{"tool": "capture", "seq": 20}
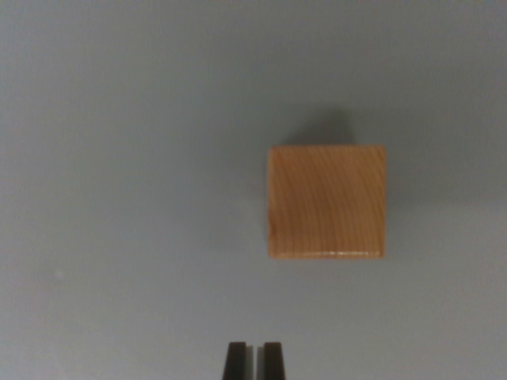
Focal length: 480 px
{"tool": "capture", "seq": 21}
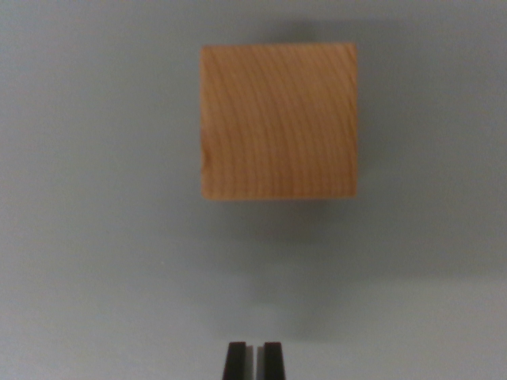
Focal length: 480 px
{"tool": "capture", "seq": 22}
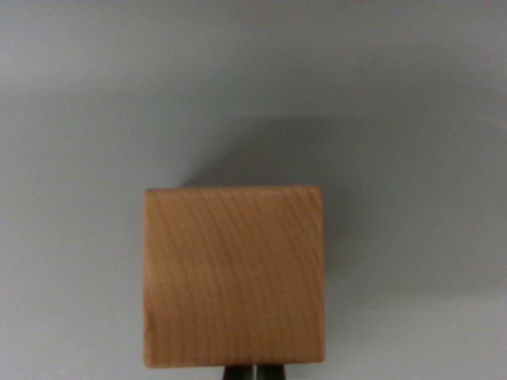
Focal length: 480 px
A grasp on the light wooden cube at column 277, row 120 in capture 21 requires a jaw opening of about 4.3 centimeters.
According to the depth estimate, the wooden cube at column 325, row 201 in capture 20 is 18.1 centimeters from the camera.
